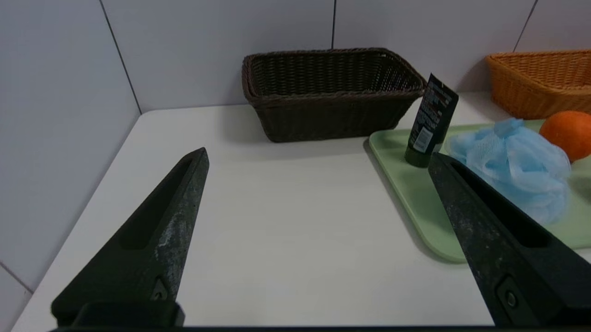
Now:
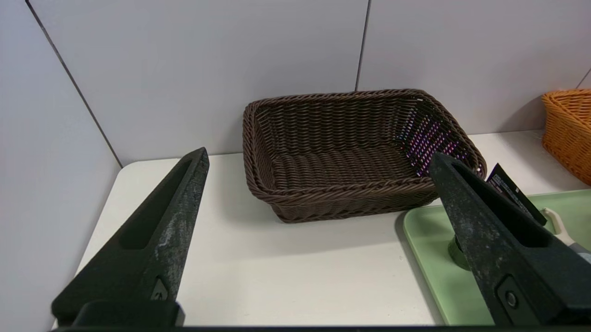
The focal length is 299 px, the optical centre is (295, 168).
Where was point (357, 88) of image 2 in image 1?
[333, 47]
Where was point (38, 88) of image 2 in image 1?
[89, 26]
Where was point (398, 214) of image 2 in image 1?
[366, 138]
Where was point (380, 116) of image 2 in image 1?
[353, 71]
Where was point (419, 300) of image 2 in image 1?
[378, 183]
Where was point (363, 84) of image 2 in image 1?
[337, 43]
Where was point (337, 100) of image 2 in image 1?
[317, 54]
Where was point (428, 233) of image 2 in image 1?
[389, 147]
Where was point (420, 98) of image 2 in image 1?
[384, 54]
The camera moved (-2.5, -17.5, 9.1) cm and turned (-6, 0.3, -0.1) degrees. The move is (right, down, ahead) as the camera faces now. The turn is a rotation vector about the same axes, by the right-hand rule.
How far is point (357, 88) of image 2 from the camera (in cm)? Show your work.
In image 1: (333, 47)
Lens distortion: small
With the camera's turn undone = (333, 47) rotated by (6, -0.3, 0.1) degrees = (334, 9)
Parallax in y = 9 - 88 = -79 px
Pixels from centre = 9 - 168 = -159 px
Depth = (focal length * move down - pixels from centre * move ahead) / parallax = (299 * (-17.5) - (-159) * 9.1) / (-79) = (-5232.5 - (-1446.9)) / (-79) = -3785.6 / (-79) = 47.9 cm
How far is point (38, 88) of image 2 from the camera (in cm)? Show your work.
In image 1: (89, 26)
Lens distortion: small
With the camera's turn undone = (89, 26) rotated by (6, -0.3, 0.1) degrees = (75, -16)
Parallax in y = -16 - 88 = -104 px
Pixels from centre = -16 - 168 = -184 px
Depth = (focal length * move down - pixels from centre * move ahead) / parallax = (299 * (-17.5) - (-184) * 9.1) / (-104) = (-5232.5 - (-1674.4)) / (-104) = -3558.1 / (-104) = 34.2 cm
